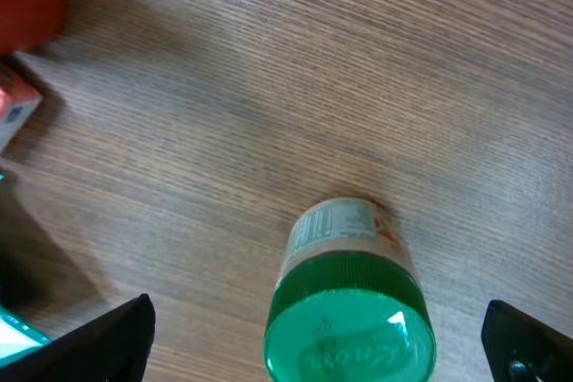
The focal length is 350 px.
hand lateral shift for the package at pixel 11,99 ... left 5.9 inches
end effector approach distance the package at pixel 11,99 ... 3.8 inches
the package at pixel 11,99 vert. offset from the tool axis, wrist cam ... up 1.7 inches
